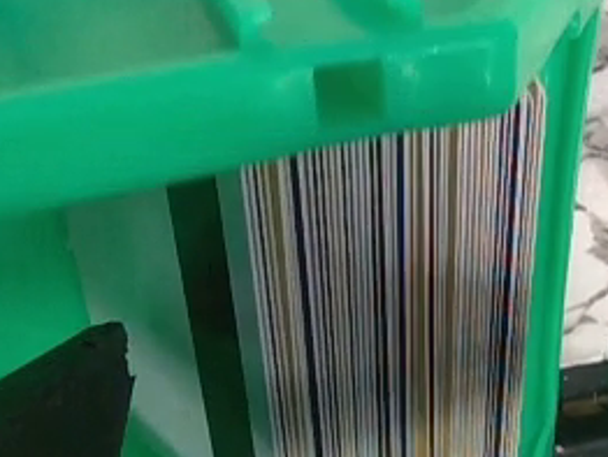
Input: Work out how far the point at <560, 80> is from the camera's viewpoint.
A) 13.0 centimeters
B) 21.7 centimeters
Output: A
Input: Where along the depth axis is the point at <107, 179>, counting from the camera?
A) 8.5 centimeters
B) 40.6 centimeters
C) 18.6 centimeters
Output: A
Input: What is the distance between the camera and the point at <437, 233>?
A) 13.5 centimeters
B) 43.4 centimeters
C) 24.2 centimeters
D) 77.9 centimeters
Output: A
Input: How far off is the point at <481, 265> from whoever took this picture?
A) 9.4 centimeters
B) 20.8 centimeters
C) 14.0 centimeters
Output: C
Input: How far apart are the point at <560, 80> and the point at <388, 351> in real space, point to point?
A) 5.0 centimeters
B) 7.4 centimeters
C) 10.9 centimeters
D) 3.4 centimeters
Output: A
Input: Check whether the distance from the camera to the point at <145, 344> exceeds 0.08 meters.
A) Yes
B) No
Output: A
